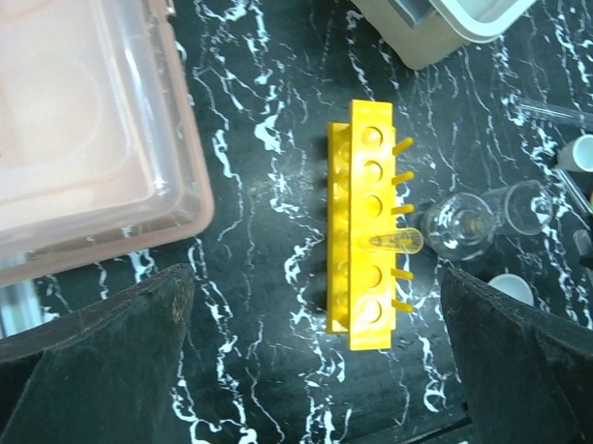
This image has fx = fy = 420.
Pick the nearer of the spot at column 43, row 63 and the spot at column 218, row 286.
The spot at column 43, row 63 is the nearer one.
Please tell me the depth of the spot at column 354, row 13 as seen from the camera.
Looks like 48.3 cm.
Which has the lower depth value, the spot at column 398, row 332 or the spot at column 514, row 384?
The spot at column 514, row 384 is the nearer one.
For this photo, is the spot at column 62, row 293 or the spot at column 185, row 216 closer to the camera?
The spot at column 185, row 216 is closest.
